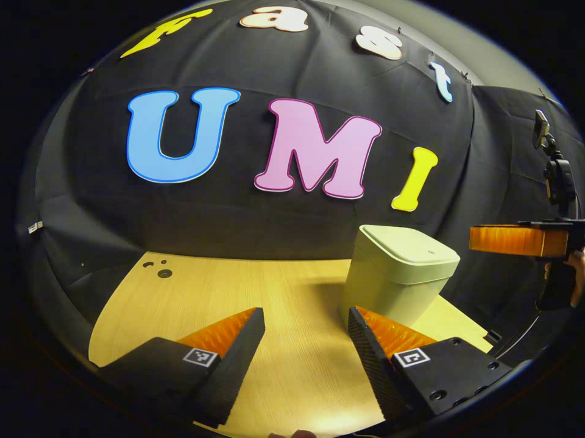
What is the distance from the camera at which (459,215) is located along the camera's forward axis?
729 mm

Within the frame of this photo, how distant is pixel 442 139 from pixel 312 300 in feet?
2.941

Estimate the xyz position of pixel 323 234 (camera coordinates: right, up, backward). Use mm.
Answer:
(111, -64, -701)

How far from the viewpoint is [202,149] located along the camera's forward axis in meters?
0.467

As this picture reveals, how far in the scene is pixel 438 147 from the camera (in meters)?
0.603

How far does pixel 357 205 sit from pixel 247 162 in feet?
1.329

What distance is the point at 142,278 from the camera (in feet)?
1.613

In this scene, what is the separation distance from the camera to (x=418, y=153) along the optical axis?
1.990 feet

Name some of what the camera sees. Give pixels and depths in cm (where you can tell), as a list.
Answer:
- pale green garbage bin (398, 276): 30.2 cm
- cable (523, 335)
- wooden desktop (255, 292): 55.0 cm

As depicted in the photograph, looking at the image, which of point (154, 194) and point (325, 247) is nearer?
point (154, 194)

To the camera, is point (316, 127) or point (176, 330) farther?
point (316, 127)

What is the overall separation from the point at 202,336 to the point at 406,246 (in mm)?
377

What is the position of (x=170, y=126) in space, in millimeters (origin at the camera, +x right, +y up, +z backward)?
(-344, 295, -409)

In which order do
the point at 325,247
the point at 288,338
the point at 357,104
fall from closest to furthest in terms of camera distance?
the point at 288,338 → the point at 357,104 → the point at 325,247

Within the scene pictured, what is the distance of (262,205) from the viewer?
0.609 meters

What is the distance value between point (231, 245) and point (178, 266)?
0.226 meters

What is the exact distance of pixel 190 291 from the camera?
50.1 centimetres

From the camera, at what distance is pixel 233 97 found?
0.418 meters
